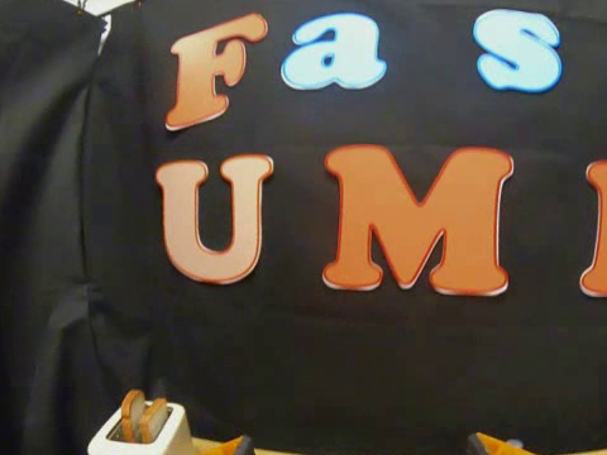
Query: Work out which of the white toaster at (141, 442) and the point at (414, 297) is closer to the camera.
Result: white toaster at (141, 442)
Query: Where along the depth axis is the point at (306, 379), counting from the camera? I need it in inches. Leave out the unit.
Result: 32.7
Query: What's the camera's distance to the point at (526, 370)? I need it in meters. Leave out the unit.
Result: 0.682
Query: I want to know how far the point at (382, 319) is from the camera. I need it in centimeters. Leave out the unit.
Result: 77.8
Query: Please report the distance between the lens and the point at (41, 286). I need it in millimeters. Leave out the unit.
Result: 912
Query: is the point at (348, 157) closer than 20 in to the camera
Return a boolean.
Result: false
